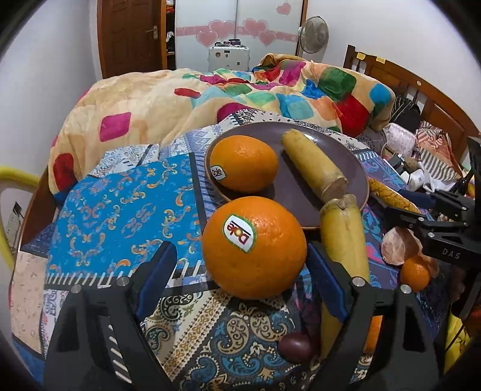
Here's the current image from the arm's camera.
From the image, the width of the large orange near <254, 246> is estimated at 5.9 cm.
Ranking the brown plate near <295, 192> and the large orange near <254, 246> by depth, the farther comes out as the brown plate.
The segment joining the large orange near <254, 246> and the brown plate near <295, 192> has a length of 11.2 cm.
